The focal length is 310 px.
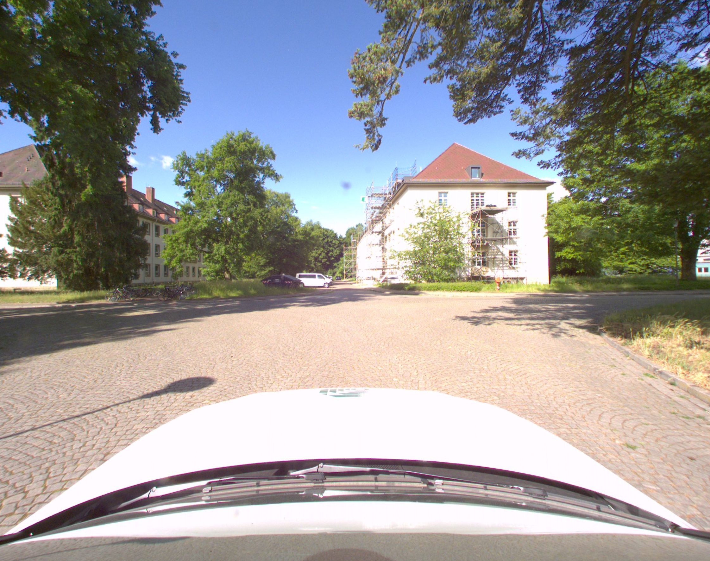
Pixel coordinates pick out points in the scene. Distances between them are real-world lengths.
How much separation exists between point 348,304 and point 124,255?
2358 cm

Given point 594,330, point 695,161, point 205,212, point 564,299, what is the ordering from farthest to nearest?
point 205,212 → point 564,299 → point 594,330 → point 695,161

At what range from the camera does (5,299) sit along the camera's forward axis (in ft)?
68.7

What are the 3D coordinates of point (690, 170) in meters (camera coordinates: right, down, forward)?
(5.38, -1.75, 5.16)

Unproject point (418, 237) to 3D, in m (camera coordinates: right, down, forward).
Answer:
(5.97, -4.08, 29.52)

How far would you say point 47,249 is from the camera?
2413 centimetres

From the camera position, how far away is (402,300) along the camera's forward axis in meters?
18.5

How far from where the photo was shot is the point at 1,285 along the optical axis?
106 ft

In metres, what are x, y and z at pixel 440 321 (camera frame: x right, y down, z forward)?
(2.83, 1.34, 10.40)

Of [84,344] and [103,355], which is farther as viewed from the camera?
[84,344]

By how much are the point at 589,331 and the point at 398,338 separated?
546 centimetres

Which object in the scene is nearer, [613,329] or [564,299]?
[613,329]

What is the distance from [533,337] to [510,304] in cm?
878

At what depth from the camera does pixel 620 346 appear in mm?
6569

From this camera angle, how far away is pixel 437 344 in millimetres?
6805

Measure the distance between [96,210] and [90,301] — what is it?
8314 millimetres

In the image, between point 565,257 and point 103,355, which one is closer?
point 103,355

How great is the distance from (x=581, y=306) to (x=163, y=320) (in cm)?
1804

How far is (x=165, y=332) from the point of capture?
8.83 metres

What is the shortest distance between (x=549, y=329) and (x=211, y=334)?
9454 millimetres

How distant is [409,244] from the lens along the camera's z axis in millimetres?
31895

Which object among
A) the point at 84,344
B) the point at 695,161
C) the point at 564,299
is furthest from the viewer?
the point at 564,299

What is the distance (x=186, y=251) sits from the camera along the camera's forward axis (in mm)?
38783
